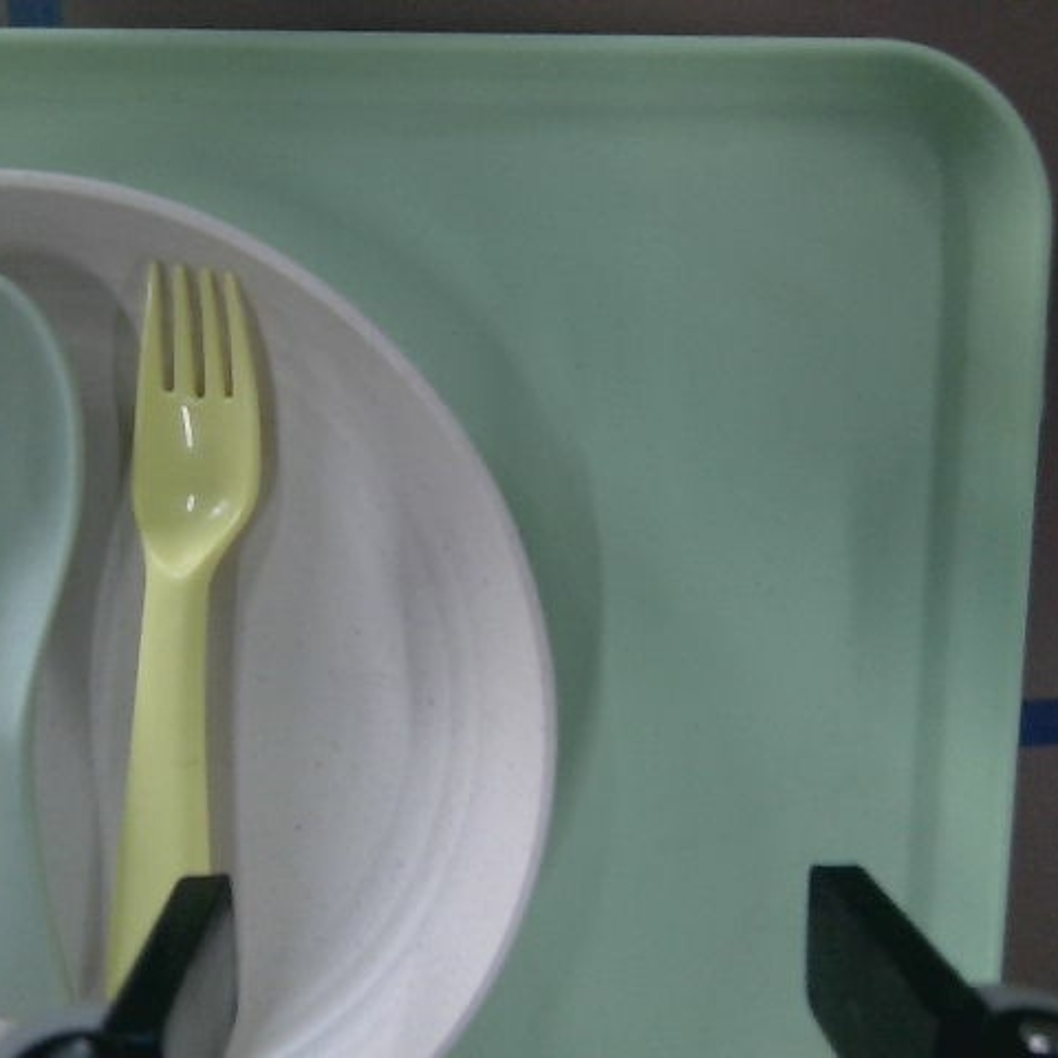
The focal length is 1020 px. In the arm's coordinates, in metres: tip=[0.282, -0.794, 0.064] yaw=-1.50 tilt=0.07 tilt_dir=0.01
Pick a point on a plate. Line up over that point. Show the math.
Plate: pixel (386, 726)
Spot straight below the gripper: (504, 838)
Gap right in the picture ~ -0.023 m
Gap up in the picture ~ 0.017 m
Picture right, in the arm's axes = (cos(yaw), sin(yaw)) = (cos(-1.50), sin(-1.50)) = (0.071, -0.997)
Picture up, in the arm's axes = (-sin(yaw), cos(yaw)) = (0.997, 0.071)
Move = gap right * picture right + gap up * picture up = -0.023 * (0.071, -0.997) + 0.017 * (0.997, 0.071) = (0.015, 0.024) m
Target = tip + move = (0.282, -0.794) + (0.015, 0.024) = (0.297, -0.770) m
Distance to move = sqrt(0.015**2 + 0.024**2) = 0.028 m
Already lined up (within 0.02 m)? 0.028 >= 0.02, so no
